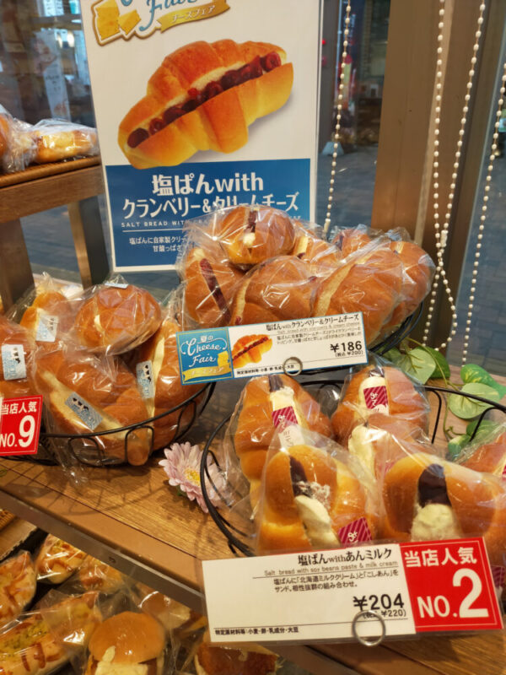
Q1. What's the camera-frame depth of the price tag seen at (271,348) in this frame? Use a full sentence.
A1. Looking through the camera, the price tag seen at (271,348) is about 62.5 cm away.

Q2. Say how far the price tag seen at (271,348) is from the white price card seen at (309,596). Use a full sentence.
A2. The distance separating the price tag seen at (271,348) and the white price card seen at (309,596) is roughly 22.6 cm.

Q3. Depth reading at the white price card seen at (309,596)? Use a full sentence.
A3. The range from the camera to the white price card seen at (309,596) is 49.3 cm.

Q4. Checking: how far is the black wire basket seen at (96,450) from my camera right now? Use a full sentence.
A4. The black wire basket seen at (96,450) sits 68.7 cm from the camera.

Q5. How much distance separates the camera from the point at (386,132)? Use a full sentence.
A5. The point at (386,132) is at a depth of 79.5 cm.

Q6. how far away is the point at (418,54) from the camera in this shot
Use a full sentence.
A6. The estimated depth of the point at (418,54) from the camera is 74.4 cm.

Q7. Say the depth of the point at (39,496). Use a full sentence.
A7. The z-distance from the camera to the point at (39,496) is 68.1 cm.

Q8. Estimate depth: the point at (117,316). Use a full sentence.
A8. The depth at the point at (117,316) is 66.6 cm.

